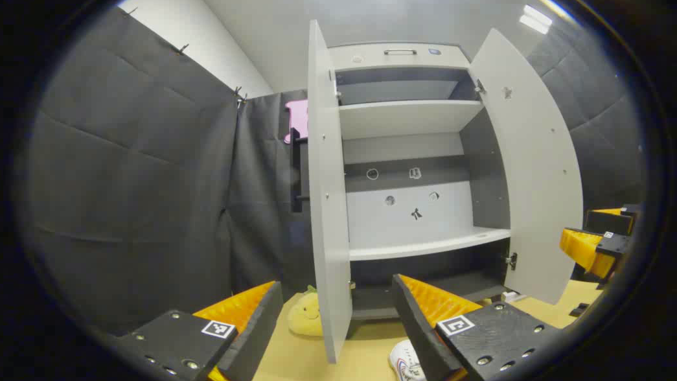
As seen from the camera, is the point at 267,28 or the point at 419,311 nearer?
the point at 419,311

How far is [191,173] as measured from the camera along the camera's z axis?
0.878 metres

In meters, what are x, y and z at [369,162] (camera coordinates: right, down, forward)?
(0.109, -0.111, 0.713)

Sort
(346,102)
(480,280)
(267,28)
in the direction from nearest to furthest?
(480,280)
(346,102)
(267,28)

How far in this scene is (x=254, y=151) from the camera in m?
1.172

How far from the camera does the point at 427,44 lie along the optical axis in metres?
0.613

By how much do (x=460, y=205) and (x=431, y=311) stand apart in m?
0.700

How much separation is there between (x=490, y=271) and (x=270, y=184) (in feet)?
3.726

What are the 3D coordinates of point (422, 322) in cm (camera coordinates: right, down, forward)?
(4.4, 7.9, 8.1)

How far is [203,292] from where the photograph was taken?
2.365 feet

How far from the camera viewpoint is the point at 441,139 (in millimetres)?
699

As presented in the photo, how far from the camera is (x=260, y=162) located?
1152mm

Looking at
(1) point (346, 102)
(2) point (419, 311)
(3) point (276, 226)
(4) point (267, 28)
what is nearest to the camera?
(2) point (419, 311)

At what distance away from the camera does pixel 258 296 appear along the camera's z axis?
0.390 ft

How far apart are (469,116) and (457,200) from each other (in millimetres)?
345

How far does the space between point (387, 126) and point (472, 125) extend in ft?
1.049

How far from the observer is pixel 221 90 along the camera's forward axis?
1.179 metres

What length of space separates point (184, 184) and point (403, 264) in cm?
106.0

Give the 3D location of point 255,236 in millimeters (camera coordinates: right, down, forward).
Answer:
(-450, 289, 1047)

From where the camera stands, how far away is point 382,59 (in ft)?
2.069

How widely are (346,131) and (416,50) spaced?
1.671 ft

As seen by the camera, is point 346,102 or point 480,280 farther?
point 346,102

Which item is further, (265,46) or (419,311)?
(265,46)
